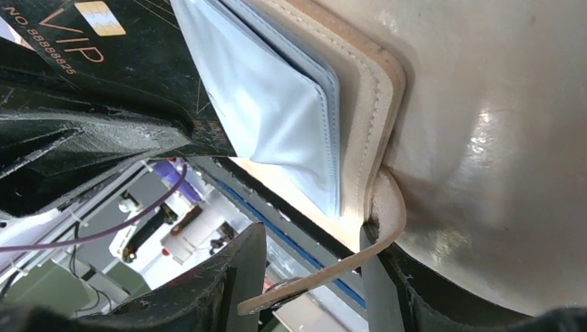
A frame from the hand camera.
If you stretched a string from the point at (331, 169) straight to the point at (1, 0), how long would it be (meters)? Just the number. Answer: 0.10
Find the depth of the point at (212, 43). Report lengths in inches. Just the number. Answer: 4
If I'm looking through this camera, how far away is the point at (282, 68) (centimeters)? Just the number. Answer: 9
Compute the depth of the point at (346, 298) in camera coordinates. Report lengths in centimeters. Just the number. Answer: 33
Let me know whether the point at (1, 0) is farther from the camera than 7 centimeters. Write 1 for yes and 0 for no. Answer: 1
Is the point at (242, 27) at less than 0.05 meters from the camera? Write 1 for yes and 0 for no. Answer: 0
